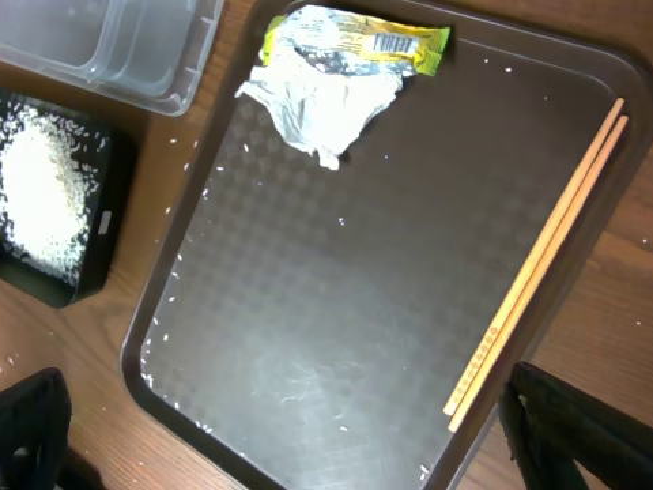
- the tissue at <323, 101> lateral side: right
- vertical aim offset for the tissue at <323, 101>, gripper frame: up 3.0 centimetres
